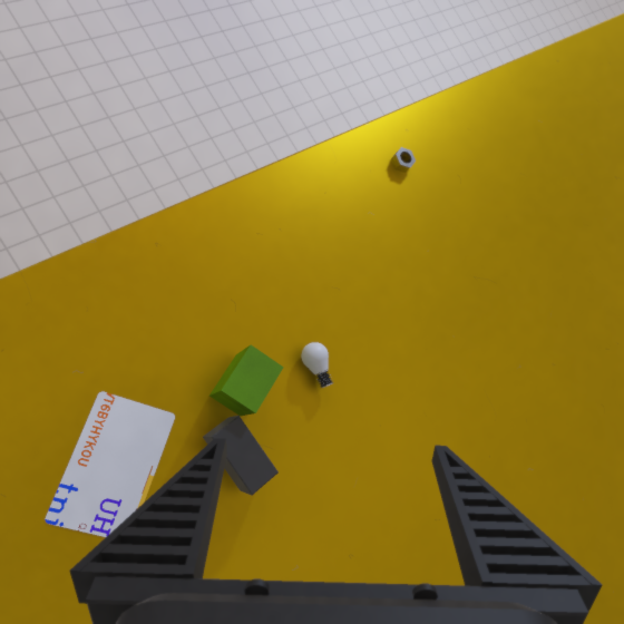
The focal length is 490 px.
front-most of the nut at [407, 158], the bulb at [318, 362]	bulb
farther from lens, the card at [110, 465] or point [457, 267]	point [457, 267]
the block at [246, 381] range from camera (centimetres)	33
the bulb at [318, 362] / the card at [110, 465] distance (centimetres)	16
